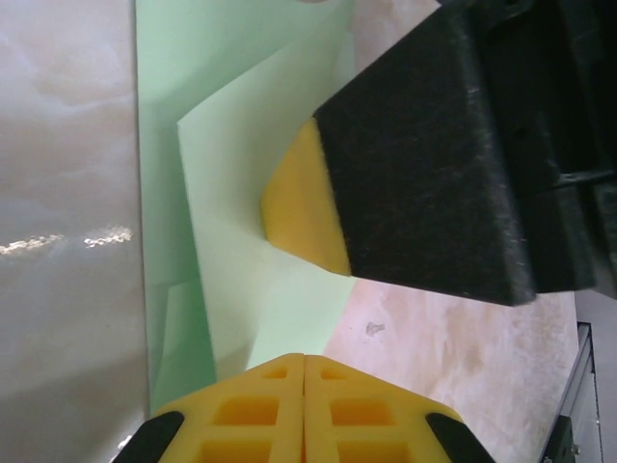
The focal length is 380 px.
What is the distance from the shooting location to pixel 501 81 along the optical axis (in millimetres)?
63

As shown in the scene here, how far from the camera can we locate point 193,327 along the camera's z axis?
0.105m

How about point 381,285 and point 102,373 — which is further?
point 381,285

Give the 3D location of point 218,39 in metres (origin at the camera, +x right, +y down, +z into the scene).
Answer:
(-0.025, -0.059, 0.114)

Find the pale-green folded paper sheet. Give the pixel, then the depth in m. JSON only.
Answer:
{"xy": [242, 184], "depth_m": 0.118}

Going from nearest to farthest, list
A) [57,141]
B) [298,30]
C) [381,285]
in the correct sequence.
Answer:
[57,141] < [298,30] < [381,285]

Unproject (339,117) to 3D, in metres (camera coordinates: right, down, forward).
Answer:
(0.007, -0.023, 0.074)

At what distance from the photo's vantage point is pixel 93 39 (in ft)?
0.292

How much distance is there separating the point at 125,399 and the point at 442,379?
0.176 metres

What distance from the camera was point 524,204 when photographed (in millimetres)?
64

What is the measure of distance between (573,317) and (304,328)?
1.638 ft

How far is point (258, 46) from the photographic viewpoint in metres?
0.125

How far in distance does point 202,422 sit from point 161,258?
0.161 feet

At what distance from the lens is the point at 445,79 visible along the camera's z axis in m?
0.061

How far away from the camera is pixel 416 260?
2.73 inches

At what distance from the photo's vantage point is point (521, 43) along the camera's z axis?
2.39 inches

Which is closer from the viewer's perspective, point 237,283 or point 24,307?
point 24,307
